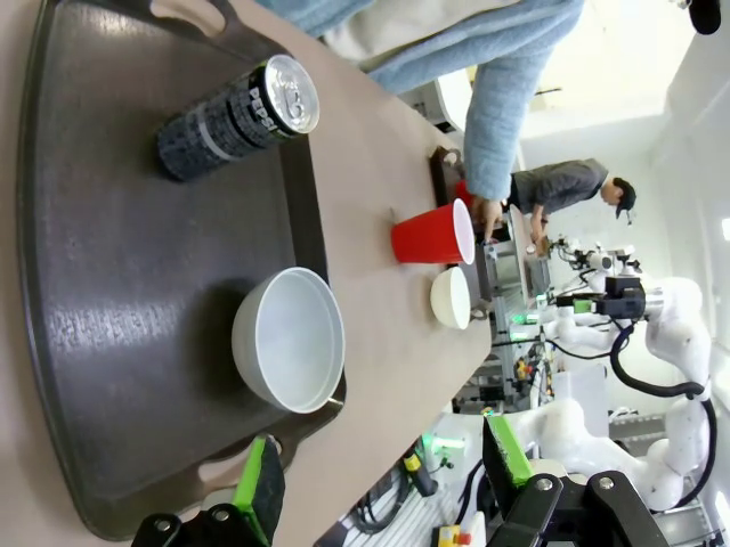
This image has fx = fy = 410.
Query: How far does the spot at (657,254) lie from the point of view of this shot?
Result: 3270 mm
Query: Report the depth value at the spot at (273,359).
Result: 329 mm
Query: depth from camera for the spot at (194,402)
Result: 274 mm
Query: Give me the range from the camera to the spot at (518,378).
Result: 2347 mm
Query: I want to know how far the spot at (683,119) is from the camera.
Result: 2597 mm
